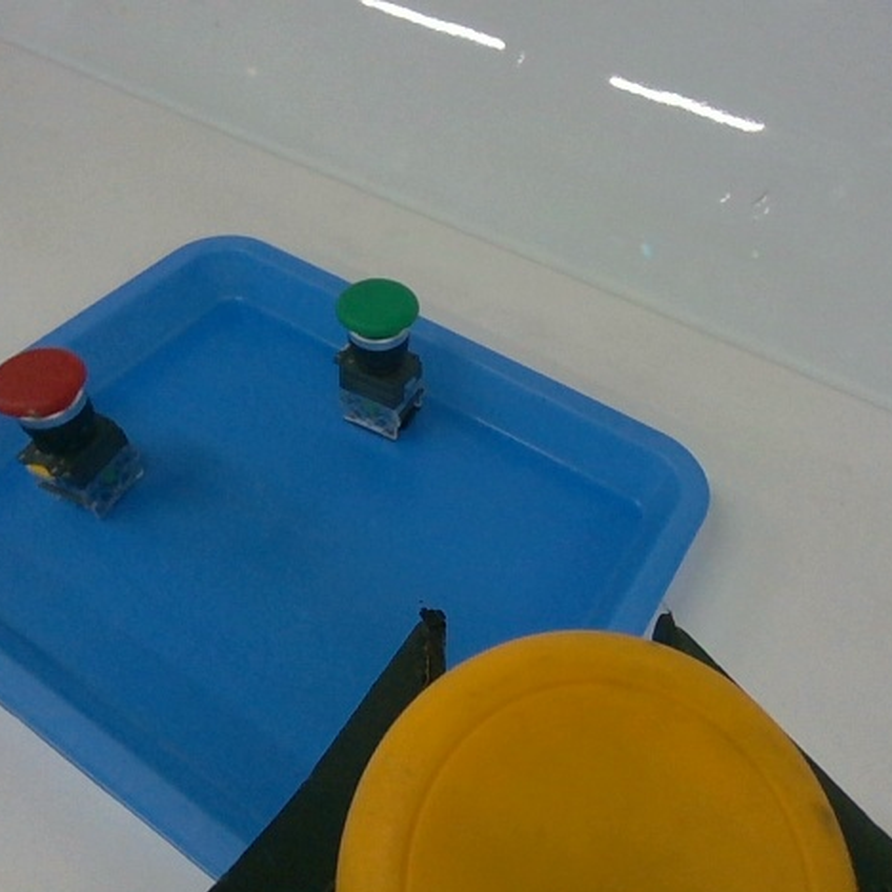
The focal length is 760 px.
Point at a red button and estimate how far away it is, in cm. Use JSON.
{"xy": [48, 406], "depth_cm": 30.6}
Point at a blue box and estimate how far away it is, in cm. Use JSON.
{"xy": [652, 498], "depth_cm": 37.4}
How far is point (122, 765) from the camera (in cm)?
26.4
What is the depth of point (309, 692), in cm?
31.3
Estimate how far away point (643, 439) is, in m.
0.37
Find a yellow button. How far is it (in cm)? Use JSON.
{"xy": [597, 782], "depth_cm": 6.4}
